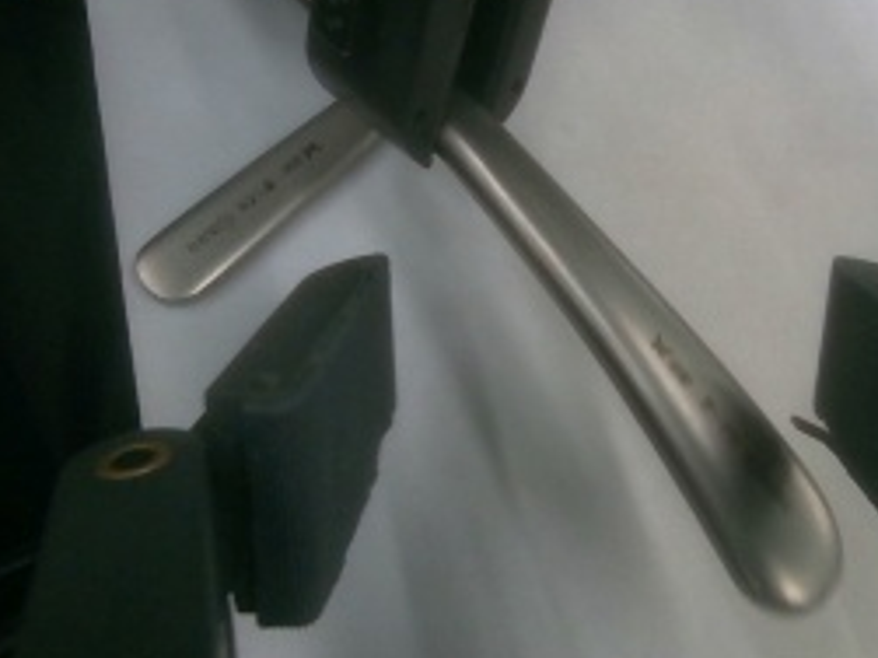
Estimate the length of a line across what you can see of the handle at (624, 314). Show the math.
Physical span ≈ 6.8 cm
Opposite edges: (487, 117), (820, 597)
Span in pixels = sqrt((820 - 487)^2 + (597 - 117)^2) = 584 px
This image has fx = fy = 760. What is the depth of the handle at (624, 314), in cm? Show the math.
Depth = focal length * physical span / span in pixels = 760 * 6.8 / 584 = 8.8 cm
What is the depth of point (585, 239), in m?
0.10
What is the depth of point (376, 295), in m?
0.09
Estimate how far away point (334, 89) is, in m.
0.10
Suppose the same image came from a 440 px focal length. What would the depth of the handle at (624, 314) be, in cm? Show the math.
Depth = focal length * physical span / span in pixels = 440 * 6.8 / 584 = 5.1 cm
